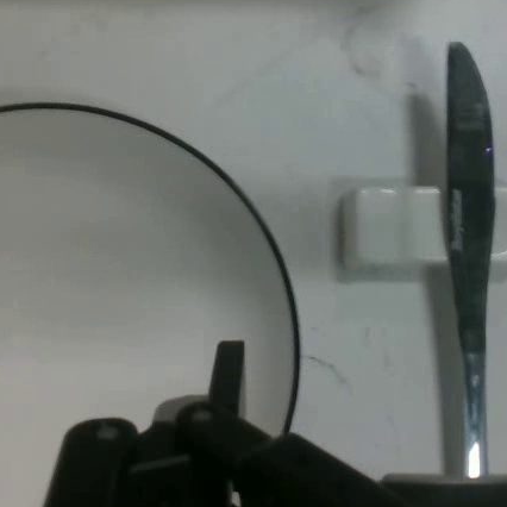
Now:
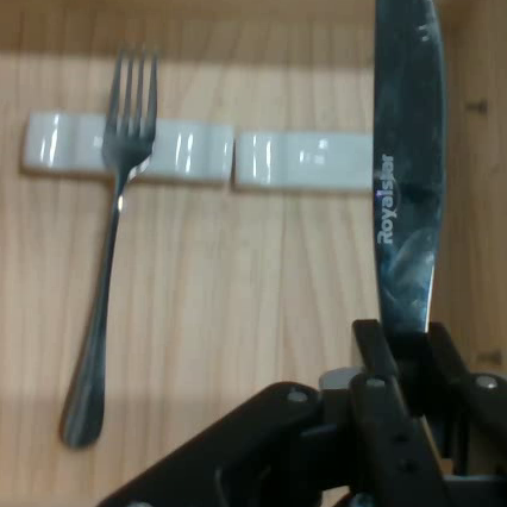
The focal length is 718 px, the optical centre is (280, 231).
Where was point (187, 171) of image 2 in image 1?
out of view
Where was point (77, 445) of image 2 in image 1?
out of view
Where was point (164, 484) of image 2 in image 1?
on the gripper
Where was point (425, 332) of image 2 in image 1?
on the gripper
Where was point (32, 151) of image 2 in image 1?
out of view
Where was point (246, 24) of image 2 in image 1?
out of view
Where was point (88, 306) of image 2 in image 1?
out of view
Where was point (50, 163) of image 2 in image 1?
out of view
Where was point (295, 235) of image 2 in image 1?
out of view
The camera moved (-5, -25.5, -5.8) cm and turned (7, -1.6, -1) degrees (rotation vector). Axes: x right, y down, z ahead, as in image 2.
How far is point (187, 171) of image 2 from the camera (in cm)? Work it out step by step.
In image 1: out of view, so can't triangulate
Depth ~ 41.1 cm
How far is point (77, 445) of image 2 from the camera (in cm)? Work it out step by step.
In image 1: out of view, so can't triangulate
Depth ~ 37.4 cm
